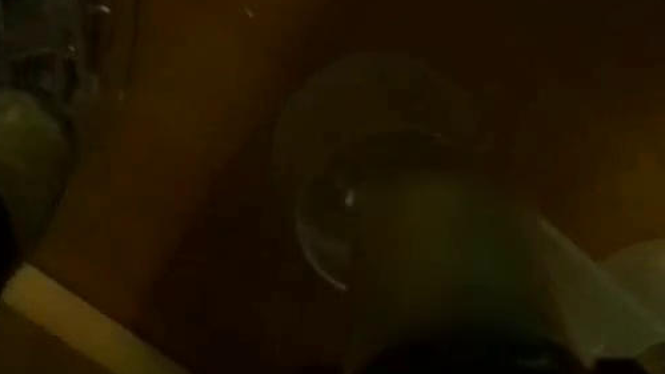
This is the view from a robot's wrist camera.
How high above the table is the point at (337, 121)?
Its height is 24mm.

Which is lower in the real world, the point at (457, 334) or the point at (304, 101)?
It's the point at (304, 101).

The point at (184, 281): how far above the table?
It's 0mm up.

